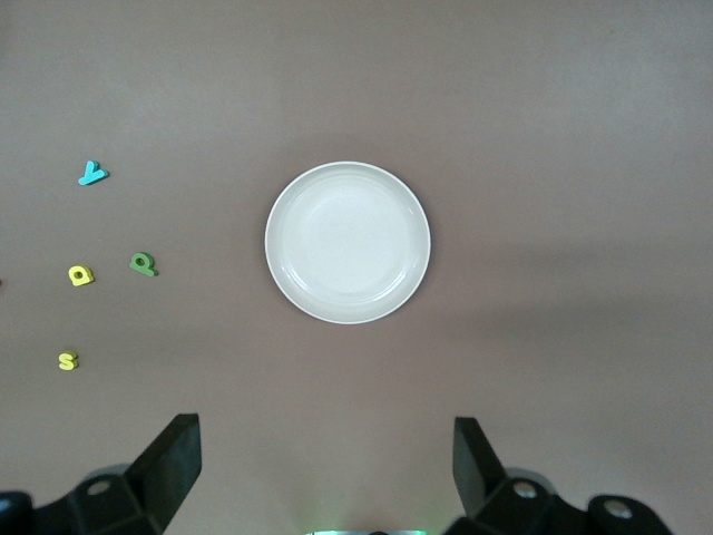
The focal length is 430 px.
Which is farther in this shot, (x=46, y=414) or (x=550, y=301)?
(x=46, y=414)

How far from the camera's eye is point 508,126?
504 mm

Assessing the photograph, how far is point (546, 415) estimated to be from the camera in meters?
0.59

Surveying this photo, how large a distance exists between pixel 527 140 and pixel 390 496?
52.5 centimetres

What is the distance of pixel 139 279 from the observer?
56.0cm

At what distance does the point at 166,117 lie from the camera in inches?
20.09

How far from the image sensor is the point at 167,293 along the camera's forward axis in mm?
565

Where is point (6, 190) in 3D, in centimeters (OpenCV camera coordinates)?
(-44.3, -9.9, 53.6)

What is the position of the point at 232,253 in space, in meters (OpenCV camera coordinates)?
(-0.162, -0.020, 0.549)

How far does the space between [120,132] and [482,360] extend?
0.54 metres

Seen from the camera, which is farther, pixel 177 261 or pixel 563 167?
pixel 177 261

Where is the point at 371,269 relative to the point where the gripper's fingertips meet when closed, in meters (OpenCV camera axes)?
(0.026, -0.060, 0.381)

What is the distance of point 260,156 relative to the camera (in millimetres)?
519

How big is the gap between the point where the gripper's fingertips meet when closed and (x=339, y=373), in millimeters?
430

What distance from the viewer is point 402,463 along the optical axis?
0.62 meters

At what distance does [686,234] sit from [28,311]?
0.86 m

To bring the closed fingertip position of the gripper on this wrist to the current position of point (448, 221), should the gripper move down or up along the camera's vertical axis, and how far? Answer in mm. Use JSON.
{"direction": "up", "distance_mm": 119}

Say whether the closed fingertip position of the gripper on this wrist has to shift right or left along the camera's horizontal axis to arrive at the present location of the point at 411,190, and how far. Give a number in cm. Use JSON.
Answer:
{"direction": "right", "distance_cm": 7.4}

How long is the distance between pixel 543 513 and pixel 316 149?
0.47m

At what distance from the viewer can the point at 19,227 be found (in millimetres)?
547

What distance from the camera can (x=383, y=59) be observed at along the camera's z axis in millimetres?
489

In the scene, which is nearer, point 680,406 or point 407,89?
point 407,89

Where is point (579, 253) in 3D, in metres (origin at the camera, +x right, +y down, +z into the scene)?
(0.277, -0.020, 0.538)

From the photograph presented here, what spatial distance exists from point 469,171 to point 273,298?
11.54 inches

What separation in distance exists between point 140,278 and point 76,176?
146mm

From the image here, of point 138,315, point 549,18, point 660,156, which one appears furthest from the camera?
point 138,315

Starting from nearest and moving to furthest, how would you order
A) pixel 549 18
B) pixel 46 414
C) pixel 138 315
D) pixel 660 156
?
pixel 549 18
pixel 660 156
pixel 138 315
pixel 46 414
